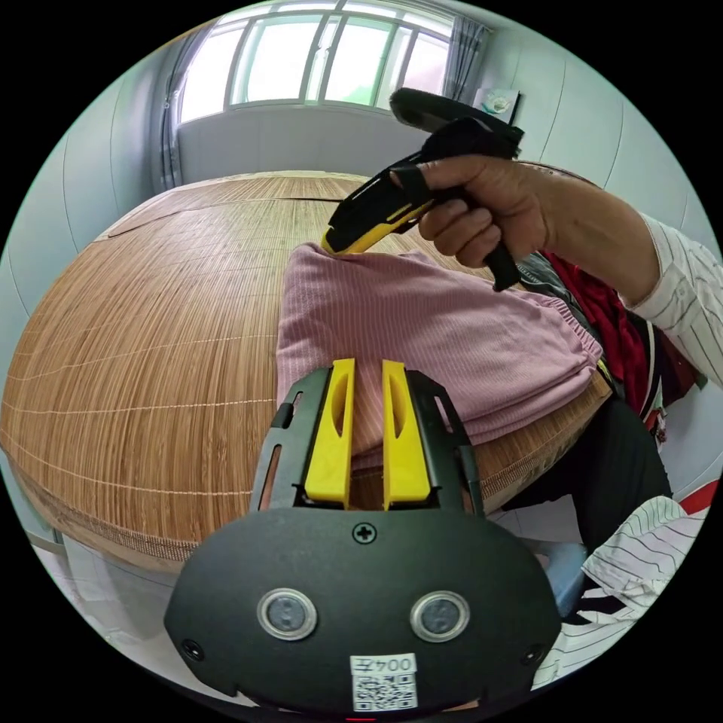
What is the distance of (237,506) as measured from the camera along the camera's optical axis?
0.376 feet

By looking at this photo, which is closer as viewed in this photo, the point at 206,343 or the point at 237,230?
the point at 206,343

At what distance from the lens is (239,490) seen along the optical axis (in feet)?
0.399

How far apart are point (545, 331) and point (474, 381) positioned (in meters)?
0.258

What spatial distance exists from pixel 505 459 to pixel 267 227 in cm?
57.6

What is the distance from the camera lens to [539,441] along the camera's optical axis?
189 mm

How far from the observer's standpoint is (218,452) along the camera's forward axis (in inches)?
5.24

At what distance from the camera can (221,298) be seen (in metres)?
0.229

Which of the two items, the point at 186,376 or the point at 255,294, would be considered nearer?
the point at 186,376

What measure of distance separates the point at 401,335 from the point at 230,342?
0.176 m

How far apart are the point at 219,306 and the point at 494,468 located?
0.352m

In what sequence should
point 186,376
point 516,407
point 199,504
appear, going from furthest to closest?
point 516,407 > point 186,376 > point 199,504

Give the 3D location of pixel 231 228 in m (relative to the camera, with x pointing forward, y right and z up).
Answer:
(0.366, -0.298, 0.315)

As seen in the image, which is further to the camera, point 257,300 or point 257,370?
point 257,300

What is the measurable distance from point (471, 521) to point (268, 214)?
2.132 ft

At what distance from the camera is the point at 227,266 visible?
27.4 centimetres

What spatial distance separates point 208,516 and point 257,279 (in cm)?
28.3

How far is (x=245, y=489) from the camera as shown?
0.405 ft

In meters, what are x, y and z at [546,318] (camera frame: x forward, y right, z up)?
(0.323, 0.366, 0.097)

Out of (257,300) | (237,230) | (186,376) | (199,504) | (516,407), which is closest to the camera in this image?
(199,504)

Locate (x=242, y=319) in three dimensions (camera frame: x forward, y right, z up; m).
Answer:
(0.215, -0.136, 0.054)

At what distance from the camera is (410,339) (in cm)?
21.1

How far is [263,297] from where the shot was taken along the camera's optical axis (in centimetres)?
24.3
